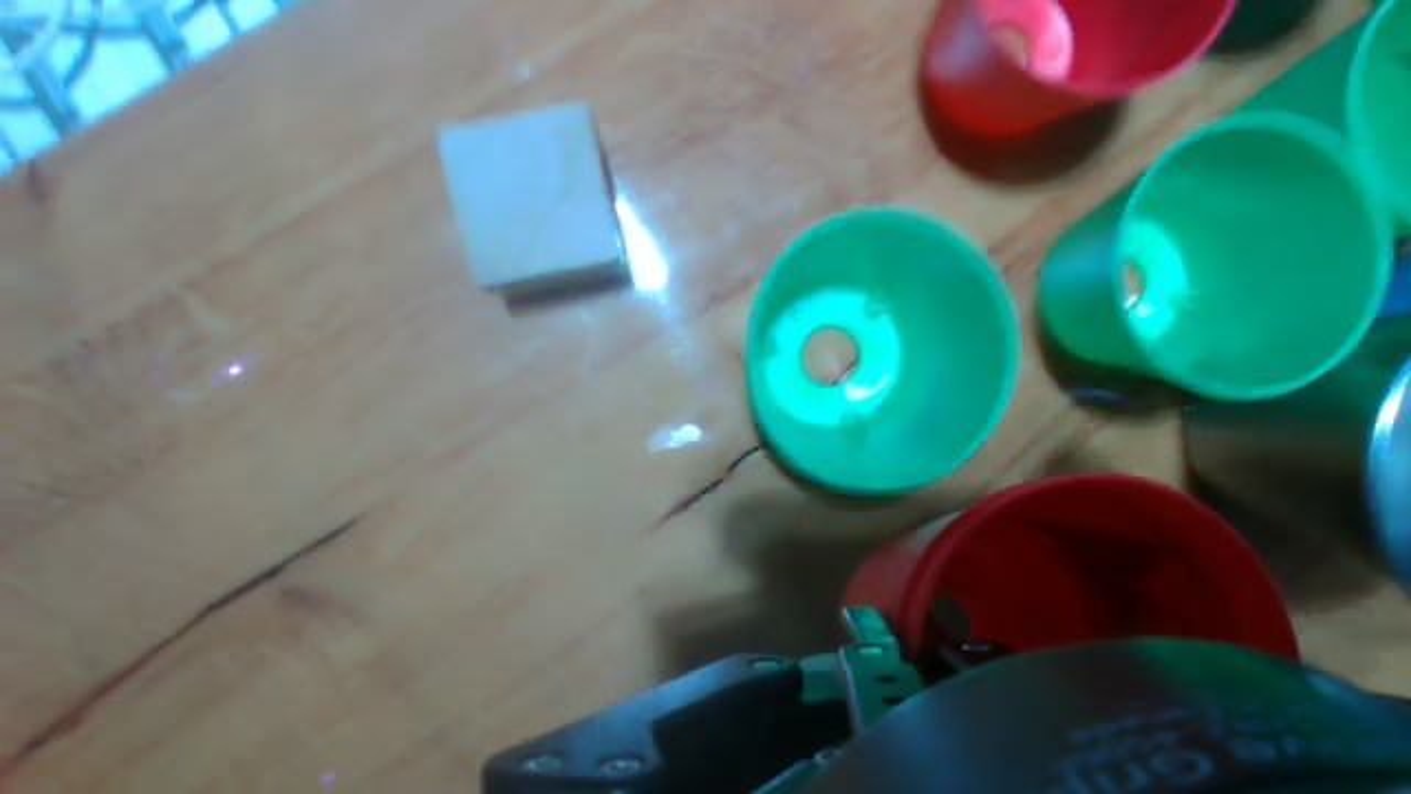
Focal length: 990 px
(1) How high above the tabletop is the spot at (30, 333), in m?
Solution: Its height is 0.00 m.
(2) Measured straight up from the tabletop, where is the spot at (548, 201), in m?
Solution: Its height is 0.05 m.
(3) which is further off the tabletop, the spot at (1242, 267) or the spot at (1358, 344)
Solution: The spot at (1358, 344) is higher.
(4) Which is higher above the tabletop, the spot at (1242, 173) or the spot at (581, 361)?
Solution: It's the spot at (1242, 173).
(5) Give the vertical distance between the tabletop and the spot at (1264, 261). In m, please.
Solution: It's 0.04 m up.
